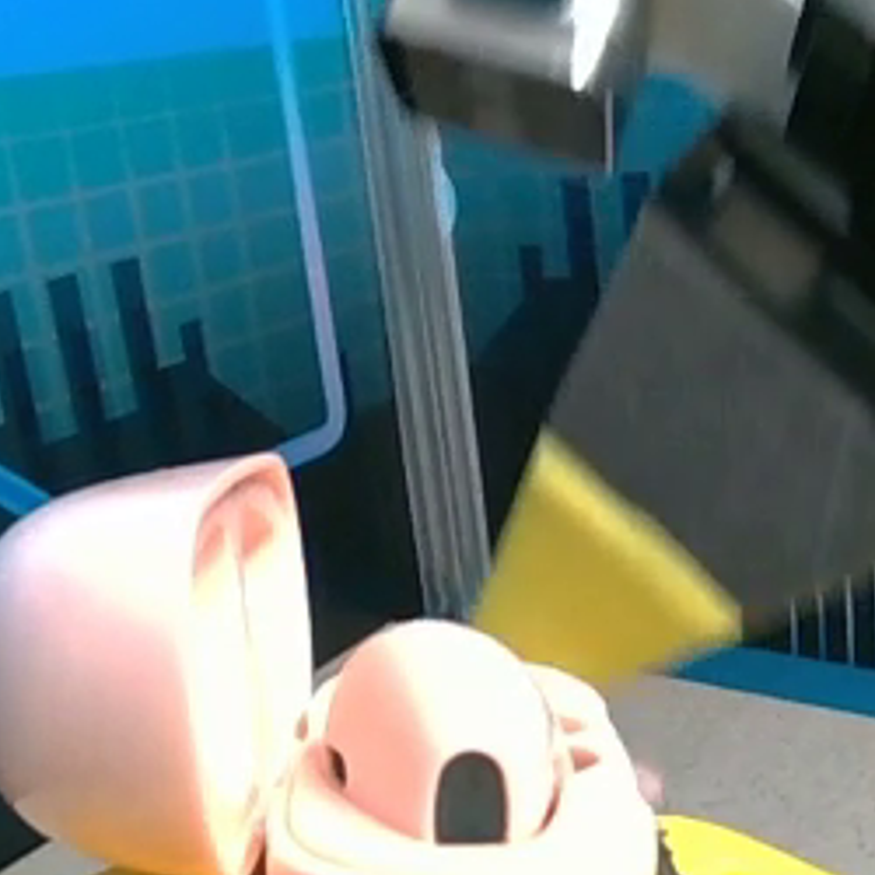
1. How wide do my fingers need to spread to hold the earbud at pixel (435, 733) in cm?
1.2
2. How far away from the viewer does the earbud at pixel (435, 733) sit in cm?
6.7
